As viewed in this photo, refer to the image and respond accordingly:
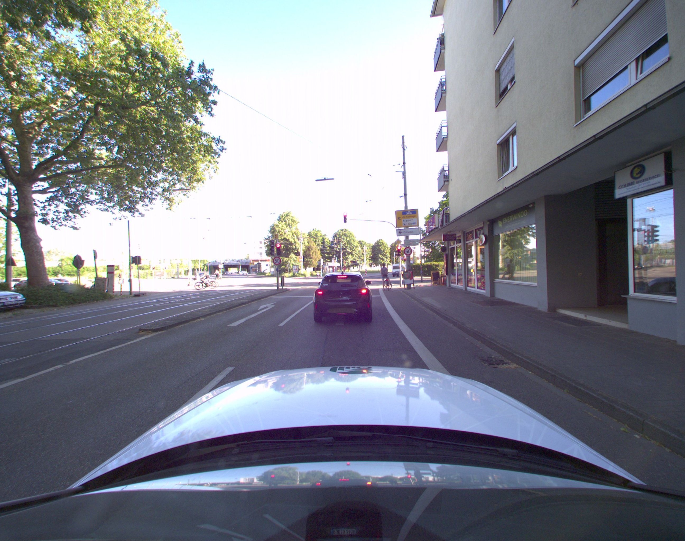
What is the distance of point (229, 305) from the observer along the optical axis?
404 inches

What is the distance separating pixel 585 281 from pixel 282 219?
2296 inches

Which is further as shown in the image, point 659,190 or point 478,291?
point 478,291

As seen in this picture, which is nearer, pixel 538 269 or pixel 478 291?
pixel 538 269

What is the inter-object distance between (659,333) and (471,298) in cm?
594

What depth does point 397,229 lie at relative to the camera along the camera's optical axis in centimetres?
1762

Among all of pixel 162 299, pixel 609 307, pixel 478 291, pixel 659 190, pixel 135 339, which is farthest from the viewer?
pixel 162 299

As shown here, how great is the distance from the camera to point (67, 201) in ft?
54.3

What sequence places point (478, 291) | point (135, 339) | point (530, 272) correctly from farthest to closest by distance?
point (478, 291), point (530, 272), point (135, 339)

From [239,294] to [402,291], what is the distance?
1048cm

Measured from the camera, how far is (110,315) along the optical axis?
943 centimetres

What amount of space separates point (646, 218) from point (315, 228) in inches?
2941

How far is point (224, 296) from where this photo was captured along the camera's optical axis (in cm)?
1567

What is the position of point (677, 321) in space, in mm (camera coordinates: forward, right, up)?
(4013, 5179, -805)

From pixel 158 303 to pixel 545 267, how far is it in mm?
16317

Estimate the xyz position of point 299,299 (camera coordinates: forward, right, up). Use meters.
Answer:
(13.28, -2.49, -1.55)

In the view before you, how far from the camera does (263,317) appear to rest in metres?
8.23

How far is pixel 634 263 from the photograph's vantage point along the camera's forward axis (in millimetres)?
4883

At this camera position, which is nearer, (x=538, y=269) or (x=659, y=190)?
(x=659, y=190)

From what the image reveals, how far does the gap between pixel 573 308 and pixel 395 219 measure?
12011 mm

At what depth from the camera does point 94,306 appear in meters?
13.3

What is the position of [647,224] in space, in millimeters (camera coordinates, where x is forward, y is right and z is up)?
(4600, 5381, 786)

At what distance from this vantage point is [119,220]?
67.7 feet
